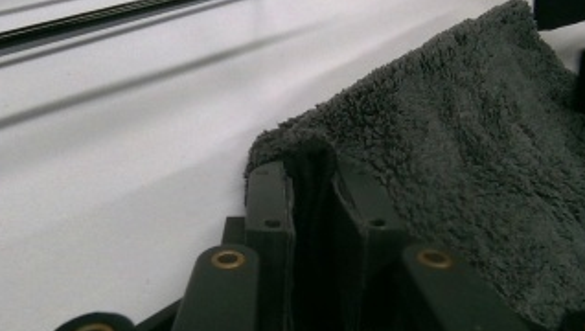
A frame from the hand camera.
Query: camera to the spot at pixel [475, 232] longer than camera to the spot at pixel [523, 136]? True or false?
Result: false
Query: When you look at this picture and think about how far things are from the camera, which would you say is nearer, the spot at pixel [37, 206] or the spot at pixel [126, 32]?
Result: the spot at pixel [37, 206]
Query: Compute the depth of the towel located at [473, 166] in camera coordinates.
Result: 11.0 cm
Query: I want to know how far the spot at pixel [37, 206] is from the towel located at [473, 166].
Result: 11.4 cm
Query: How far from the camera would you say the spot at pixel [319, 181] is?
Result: 9.1 cm
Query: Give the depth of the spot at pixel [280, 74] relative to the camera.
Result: 13.9 cm
